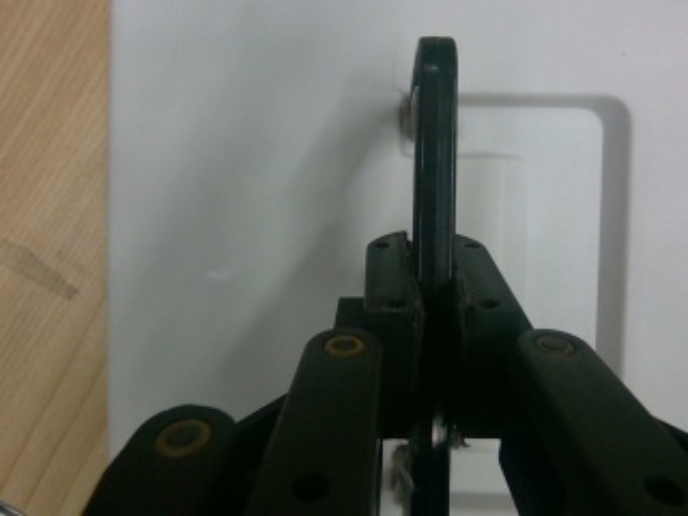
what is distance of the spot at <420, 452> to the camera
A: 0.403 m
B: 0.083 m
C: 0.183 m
B
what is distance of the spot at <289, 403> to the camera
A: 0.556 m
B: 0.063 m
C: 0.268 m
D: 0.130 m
B
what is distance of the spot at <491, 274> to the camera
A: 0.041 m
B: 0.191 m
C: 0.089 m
C
